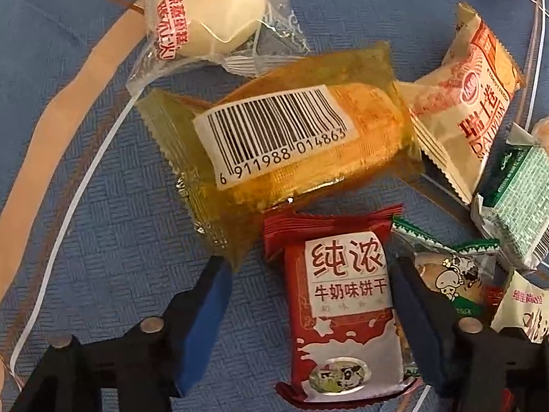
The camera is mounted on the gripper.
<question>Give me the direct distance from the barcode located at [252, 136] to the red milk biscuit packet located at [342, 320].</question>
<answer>roughly 2.7 inches</answer>
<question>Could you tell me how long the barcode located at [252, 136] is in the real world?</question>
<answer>roughly 1.9 inches</answer>
